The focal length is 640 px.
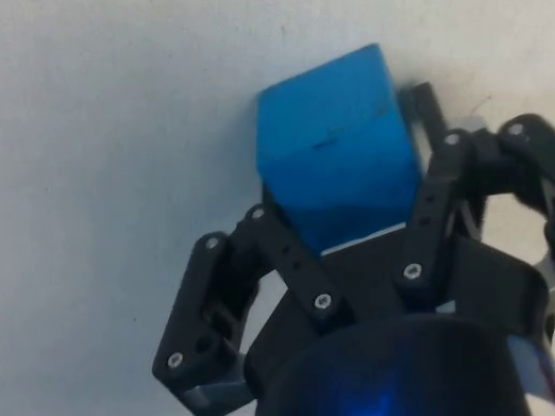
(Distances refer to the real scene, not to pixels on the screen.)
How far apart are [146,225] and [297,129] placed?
118mm

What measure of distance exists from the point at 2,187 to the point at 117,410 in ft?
0.569

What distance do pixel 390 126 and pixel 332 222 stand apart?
40 mm

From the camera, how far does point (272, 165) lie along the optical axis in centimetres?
20.0

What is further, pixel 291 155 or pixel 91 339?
pixel 91 339

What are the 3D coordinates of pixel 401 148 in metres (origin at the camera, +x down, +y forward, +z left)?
(-0.018, 0.193, -0.037)

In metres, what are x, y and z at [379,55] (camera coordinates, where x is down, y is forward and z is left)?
(-0.053, 0.227, -0.035)

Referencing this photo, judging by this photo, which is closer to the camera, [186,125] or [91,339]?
[186,125]

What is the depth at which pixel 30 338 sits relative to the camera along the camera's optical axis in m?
0.354

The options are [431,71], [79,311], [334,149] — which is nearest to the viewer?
[334,149]

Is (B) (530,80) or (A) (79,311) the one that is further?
(A) (79,311)

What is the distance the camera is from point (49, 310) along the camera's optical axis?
13.32 inches

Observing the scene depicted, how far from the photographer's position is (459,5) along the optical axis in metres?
0.232

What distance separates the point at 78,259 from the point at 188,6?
0.141 meters

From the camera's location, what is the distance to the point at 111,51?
0.806 ft

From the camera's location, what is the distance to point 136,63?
24.8 centimetres

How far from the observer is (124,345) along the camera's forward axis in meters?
0.356

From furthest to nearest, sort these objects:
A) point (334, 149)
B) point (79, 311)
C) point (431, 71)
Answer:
point (79, 311), point (431, 71), point (334, 149)

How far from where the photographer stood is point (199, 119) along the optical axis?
0.263m

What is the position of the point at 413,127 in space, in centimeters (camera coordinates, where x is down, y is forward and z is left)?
(-3.3, 26.3, -5.5)

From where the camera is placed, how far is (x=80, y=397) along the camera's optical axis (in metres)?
0.388

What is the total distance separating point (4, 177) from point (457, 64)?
0.636 ft

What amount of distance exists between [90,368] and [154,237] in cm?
11.3
